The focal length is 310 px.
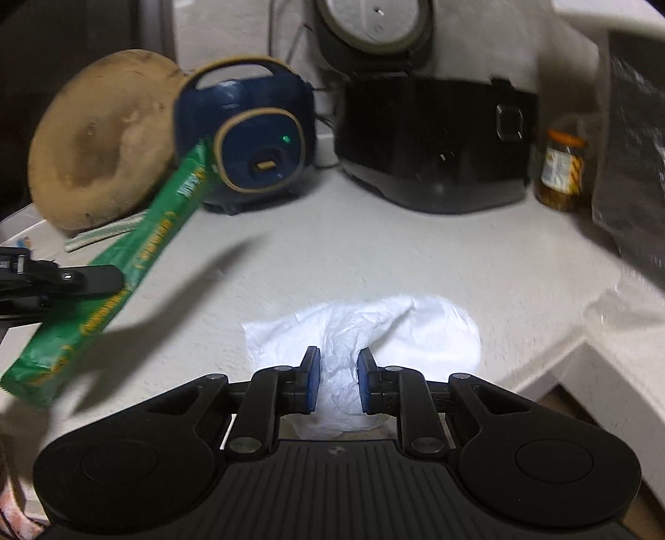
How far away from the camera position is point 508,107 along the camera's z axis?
0.904 ft

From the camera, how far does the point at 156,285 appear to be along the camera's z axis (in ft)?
0.929

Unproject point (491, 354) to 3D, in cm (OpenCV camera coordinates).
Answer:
(10.2, 4.8, 18.0)

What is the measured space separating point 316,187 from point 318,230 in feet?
0.529

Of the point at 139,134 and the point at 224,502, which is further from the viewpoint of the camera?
the point at 139,134

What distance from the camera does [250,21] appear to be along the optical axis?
42.5 cm

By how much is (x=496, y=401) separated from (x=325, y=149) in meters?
0.599

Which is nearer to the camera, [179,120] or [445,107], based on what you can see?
[445,107]

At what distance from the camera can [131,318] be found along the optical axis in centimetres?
24.1

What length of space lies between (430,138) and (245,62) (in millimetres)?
296

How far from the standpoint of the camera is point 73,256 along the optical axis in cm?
38.1

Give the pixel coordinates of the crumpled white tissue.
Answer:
[374,332]

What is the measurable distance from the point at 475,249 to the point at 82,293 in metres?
0.330

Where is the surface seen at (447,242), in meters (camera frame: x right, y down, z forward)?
(0.117, -0.040, 0.307)

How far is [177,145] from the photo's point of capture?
363mm

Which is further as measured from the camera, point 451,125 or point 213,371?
point 451,125

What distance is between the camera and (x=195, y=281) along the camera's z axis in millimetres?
284

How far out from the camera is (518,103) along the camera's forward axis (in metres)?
0.278
